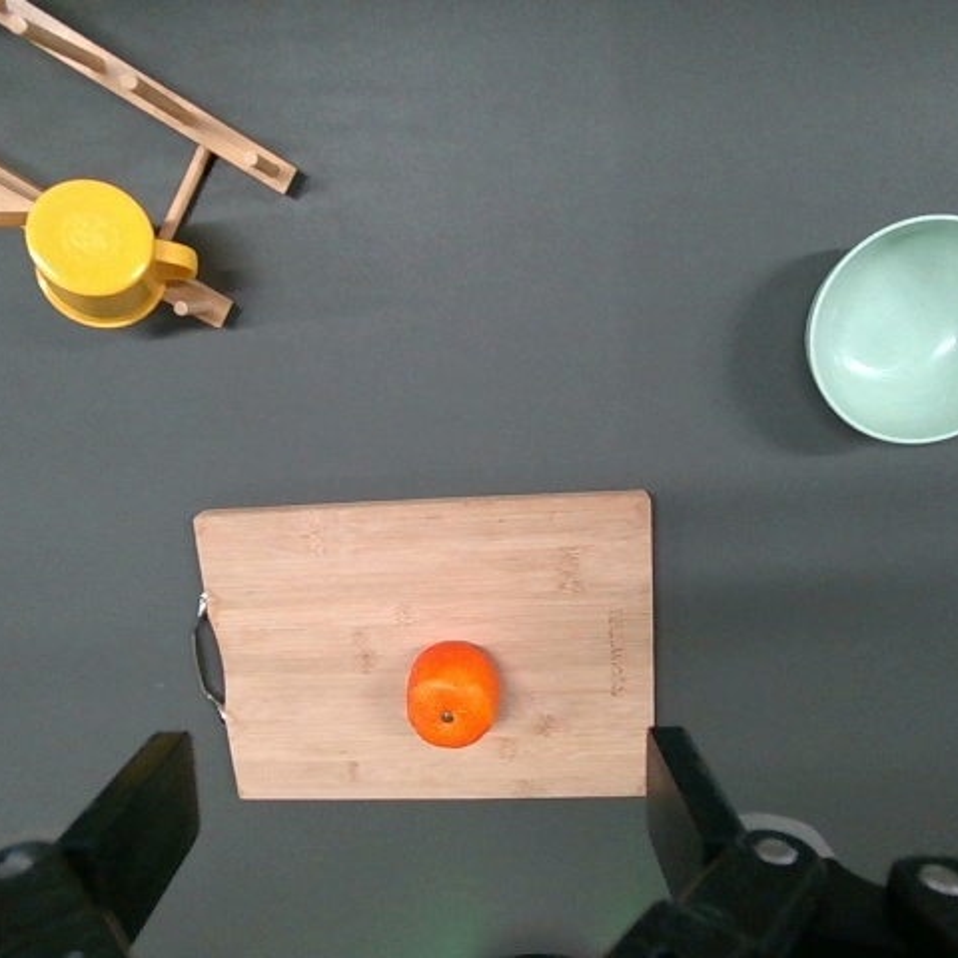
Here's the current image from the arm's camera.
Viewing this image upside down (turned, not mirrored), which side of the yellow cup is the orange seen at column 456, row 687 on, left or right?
left
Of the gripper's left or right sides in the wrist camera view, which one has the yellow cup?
left
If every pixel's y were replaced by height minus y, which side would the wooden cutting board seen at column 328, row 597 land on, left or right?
left
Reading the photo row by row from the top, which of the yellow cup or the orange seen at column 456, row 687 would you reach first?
the yellow cup
